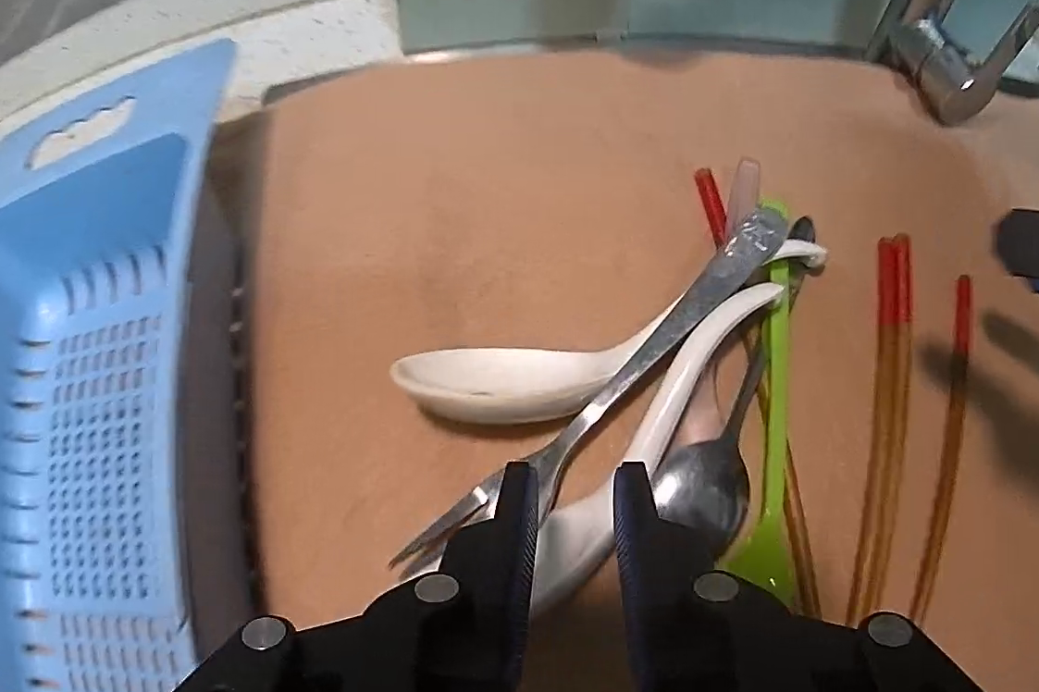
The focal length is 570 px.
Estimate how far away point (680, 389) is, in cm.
18.0
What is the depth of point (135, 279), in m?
0.23
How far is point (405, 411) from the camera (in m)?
0.20
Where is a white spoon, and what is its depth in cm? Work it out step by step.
Location: (455, 383)
Edge pixels: (530, 349), (542, 419)
Size in the image = √((542 − 530)² + (419 − 349)²) = 71 px
True size ≈ 2.5 cm
Distance = focal length × true size / size in the image = 570 × 2.5 / 71 = 20.1 cm
